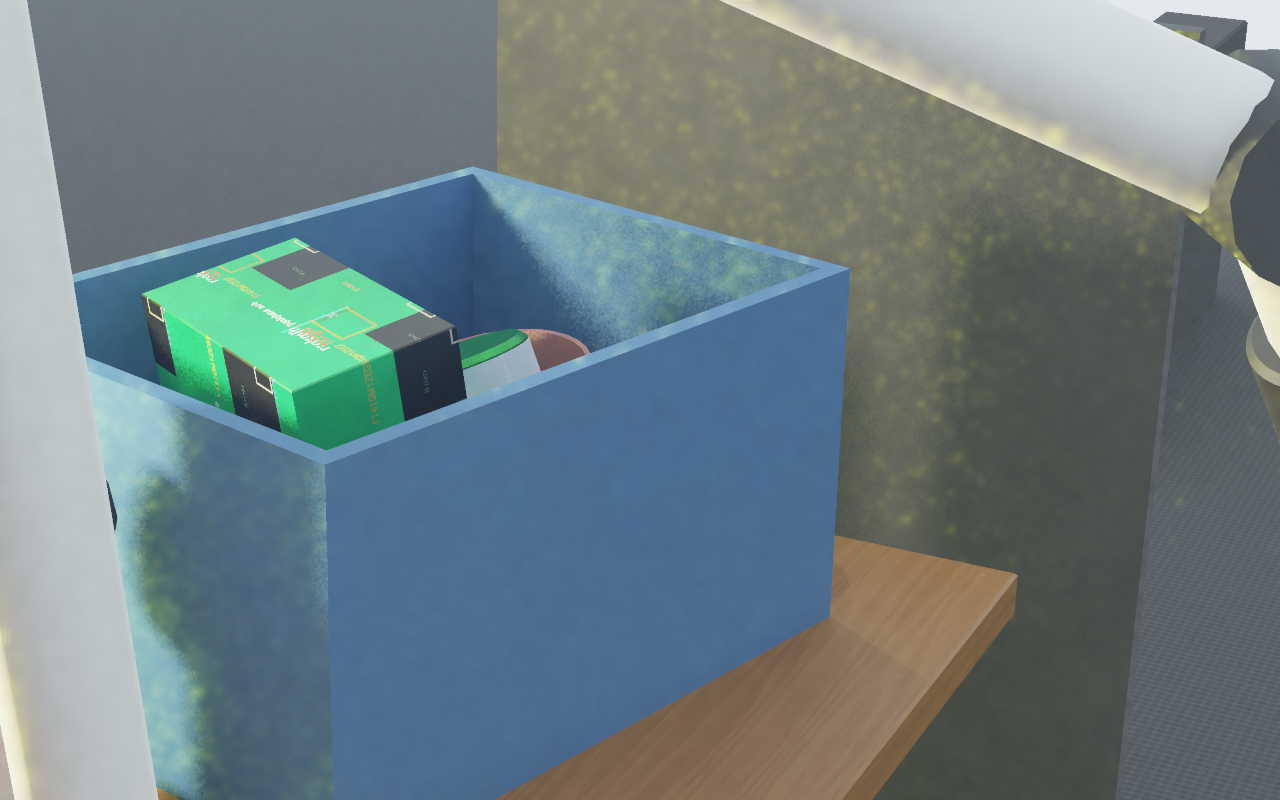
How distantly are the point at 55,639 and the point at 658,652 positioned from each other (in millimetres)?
502

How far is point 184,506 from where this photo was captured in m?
1.140

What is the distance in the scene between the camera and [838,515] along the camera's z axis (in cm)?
189.7

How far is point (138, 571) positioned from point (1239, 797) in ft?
5.471

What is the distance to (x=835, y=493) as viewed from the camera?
4.576ft

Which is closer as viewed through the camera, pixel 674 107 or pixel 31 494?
pixel 31 494

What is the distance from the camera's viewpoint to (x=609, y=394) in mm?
1206

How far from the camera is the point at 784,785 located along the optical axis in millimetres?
1239

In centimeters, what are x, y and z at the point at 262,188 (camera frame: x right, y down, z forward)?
(-73.7, -41.3, 462.5)

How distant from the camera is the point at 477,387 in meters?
1.344

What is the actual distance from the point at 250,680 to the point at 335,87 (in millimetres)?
4373

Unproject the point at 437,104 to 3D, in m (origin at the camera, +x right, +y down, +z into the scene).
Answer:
(-0.451, -0.658, 5.278)

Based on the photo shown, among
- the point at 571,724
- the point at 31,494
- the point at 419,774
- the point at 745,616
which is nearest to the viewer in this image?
the point at 31,494

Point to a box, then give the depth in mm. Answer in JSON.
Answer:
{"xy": [302, 346], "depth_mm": 1210}

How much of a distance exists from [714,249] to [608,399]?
0.707 feet

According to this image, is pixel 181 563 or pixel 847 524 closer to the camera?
pixel 181 563

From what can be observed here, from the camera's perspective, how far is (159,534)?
45.69 inches

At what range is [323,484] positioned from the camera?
3.495 feet
